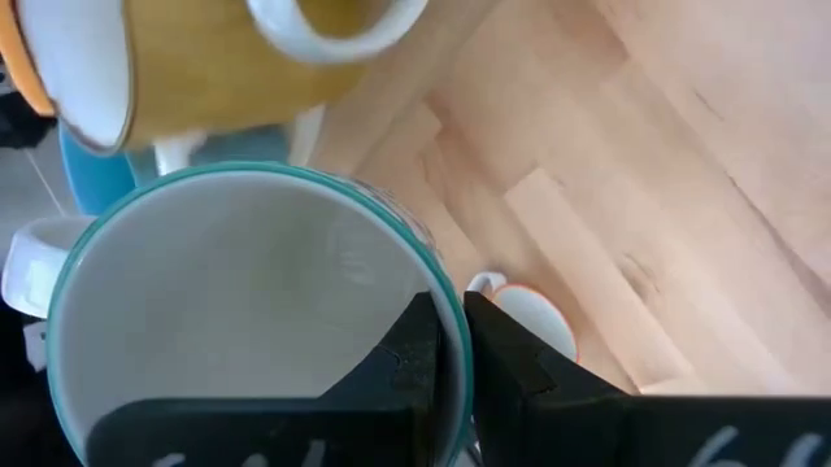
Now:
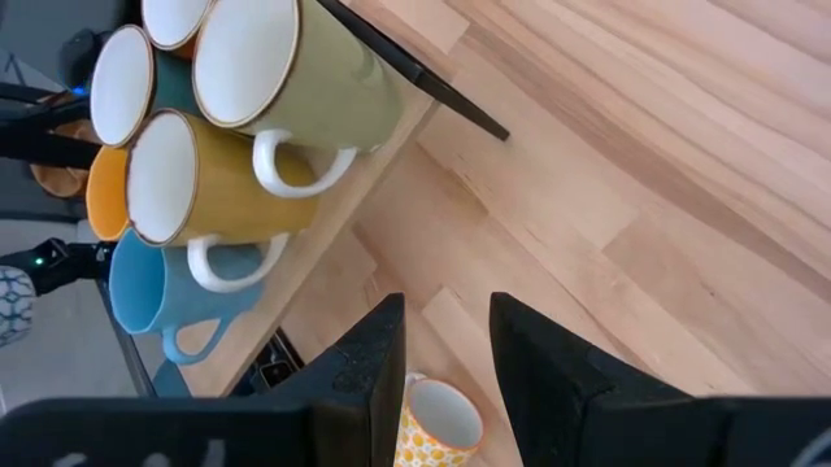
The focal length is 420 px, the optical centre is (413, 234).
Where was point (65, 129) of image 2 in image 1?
out of view
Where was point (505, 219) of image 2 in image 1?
[657, 71]
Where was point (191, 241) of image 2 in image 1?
[159, 142]
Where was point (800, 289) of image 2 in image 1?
out of view
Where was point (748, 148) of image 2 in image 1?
out of view
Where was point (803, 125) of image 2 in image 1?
out of view
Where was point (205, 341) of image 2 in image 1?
hidden
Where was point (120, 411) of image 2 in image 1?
on the gripper
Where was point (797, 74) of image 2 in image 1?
out of view
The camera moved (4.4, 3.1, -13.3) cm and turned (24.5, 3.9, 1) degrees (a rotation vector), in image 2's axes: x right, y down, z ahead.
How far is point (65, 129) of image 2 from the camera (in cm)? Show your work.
In image 1: out of view, so can't triangulate
Depth by eye ≈ 59.4 cm
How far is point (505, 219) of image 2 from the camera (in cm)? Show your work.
In image 1: (657, 71)
Lens distortion: small
With the camera's turn undone = (657, 71) rotated by (-24.5, -3.9, -1) degrees = (604, 257)
Disparity in x = 604 - 505 = 99 px
Pixels from centre = 604 - 413 = 191 px
Depth = (focal length · move right - pixels from centre · move ahead) / disparity = (420 · 4.4 - 191 · (-13.3)) / 99 = (1848 - (-2540.3)) / 99 = 4388.3 / 99 = 44.3 cm
